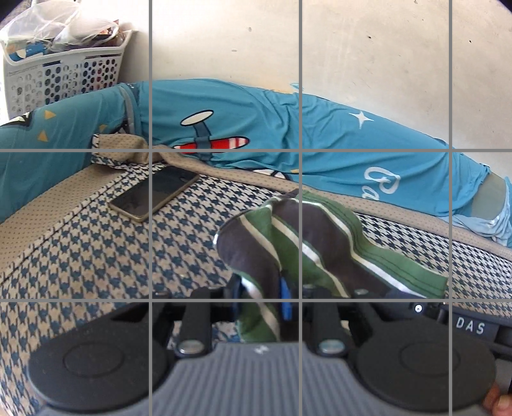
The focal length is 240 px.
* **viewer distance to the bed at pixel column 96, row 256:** 0.240 m
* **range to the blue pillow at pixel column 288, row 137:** 0.429 m
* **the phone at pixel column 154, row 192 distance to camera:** 0.356 m
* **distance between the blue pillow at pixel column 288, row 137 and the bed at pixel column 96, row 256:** 0.374 m
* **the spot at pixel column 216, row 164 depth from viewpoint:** 0.462 m
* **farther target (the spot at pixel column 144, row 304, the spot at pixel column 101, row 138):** the spot at pixel column 101, row 138
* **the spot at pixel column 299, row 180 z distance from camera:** 0.431 m
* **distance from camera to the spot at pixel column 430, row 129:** 0.423 m
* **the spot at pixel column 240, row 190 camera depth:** 0.417 m
